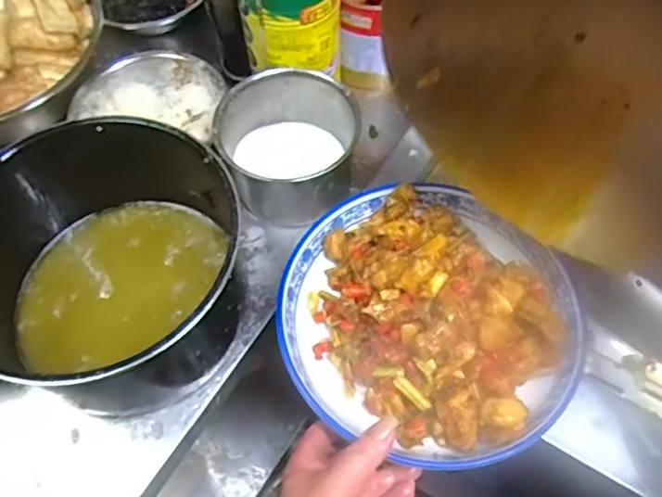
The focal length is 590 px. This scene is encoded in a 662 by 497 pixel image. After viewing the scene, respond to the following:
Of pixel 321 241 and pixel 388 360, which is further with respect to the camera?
pixel 321 241

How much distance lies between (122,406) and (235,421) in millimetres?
604

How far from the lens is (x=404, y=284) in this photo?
48.1 cm

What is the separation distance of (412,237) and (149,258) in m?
0.253

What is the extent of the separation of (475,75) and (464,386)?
0.240 meters

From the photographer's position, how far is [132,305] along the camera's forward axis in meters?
0.549

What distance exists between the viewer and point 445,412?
457 mm

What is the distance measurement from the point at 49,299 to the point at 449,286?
14.35 inches

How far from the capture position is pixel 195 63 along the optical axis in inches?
25.61

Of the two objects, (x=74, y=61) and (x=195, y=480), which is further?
(x=195, y=480)

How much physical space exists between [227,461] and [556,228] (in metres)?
0.823

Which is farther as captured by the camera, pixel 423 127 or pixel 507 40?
pixel 423 127

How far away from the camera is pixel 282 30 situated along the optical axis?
21.52 inches

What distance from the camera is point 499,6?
36.5 cm

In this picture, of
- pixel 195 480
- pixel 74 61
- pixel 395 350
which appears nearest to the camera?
pixel 395 350

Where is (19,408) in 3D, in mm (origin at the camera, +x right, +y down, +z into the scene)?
(-282, 145, 532)

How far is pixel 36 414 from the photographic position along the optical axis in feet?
1.746

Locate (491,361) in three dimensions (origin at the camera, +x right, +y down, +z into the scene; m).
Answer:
(0.129, 0.090, 0.472)

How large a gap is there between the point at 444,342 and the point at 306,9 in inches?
12.52

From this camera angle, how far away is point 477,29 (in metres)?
0.383

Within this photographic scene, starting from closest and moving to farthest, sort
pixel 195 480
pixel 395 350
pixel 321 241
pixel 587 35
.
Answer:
pixel 587 35 < pixel 395 350 < pixel 321 241 < pixel 195 480

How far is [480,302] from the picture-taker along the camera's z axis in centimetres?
48.3

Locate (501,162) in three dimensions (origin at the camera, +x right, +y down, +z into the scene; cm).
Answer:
(13.1, -6.6, 45.3)
